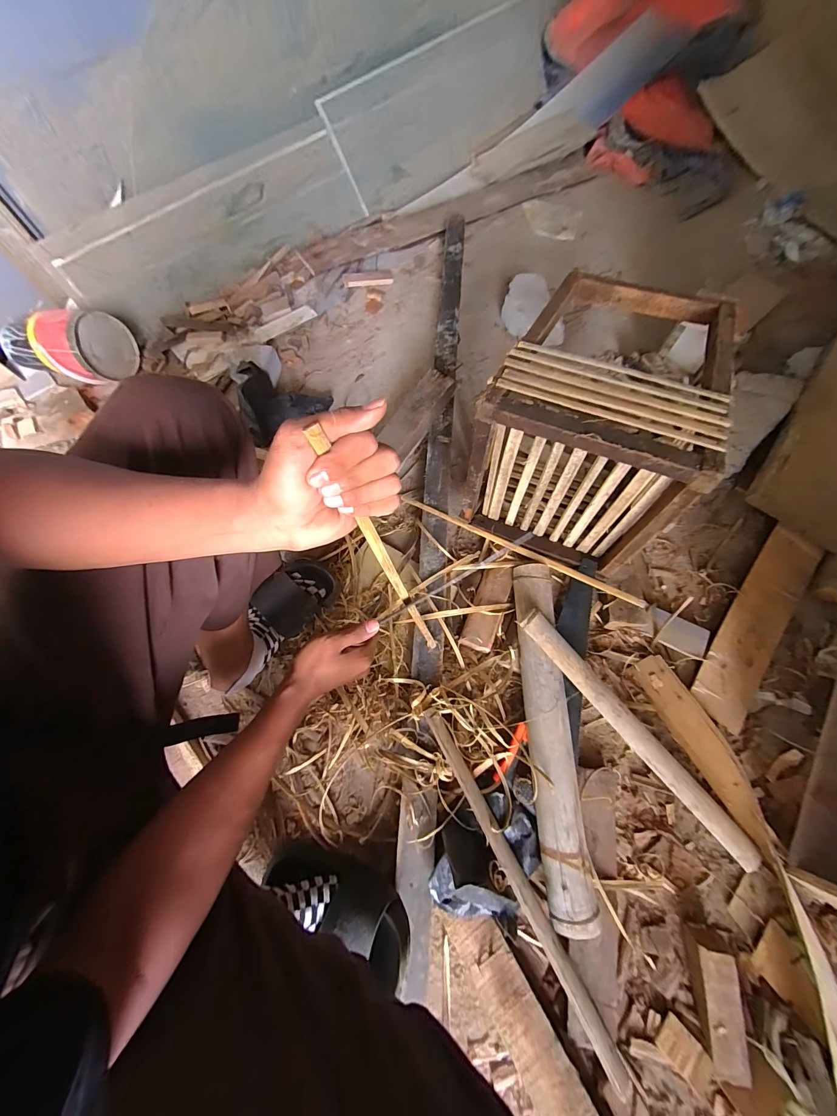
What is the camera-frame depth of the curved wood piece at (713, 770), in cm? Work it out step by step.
Edges: (638, 662), (777, 853)
Actual span across the view: about 38.5 cm
Span in pixels = sqrt((777 - 638)^2 + (853 - 662)^2) = 236 px
Focal length: about 360 px
Depth = focal length * actual span / span in pixels = 360 * 38.5 / 236 = 58.7 cm
